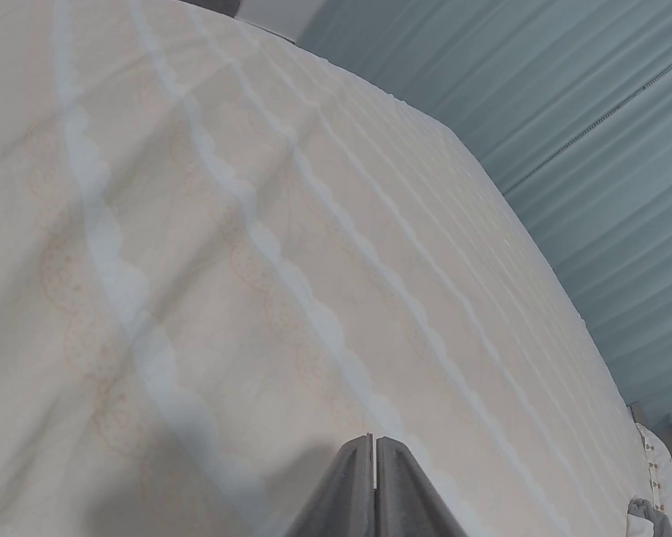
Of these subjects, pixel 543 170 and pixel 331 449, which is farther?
pixel 543 170

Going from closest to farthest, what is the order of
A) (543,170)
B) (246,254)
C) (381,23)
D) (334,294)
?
(246,254)
(334,294)
(543,170)
(381,23)

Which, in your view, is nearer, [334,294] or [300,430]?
[300,430]

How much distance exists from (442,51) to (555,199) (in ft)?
3.046

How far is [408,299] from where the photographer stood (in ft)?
0.696

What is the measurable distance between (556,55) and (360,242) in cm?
152.6

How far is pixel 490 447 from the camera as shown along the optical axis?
0.173m

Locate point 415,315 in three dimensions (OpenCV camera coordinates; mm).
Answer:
(57, 34, 206)

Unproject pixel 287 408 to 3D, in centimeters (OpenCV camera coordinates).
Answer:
(-2.1, 5.8, 11.5)

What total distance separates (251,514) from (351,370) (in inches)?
3.21

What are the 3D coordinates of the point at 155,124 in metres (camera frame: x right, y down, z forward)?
(-0.107, -0.085, 0.153)

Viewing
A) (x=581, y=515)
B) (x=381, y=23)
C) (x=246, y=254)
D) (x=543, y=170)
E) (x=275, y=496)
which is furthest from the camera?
(x=381, y=23)

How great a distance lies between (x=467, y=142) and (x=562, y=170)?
46.3cm

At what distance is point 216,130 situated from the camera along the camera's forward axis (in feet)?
0.618

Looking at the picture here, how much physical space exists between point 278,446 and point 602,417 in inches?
27.19

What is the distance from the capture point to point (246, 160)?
18.8 centimetres

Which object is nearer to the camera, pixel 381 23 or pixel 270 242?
pixel 270 242

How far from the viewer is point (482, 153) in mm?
1244

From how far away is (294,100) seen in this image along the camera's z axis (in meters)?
0.287

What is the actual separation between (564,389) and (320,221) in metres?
0.425

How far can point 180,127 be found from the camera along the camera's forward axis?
0.546ft

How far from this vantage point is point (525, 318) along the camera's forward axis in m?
0.370

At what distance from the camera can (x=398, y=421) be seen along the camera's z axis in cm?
14.4
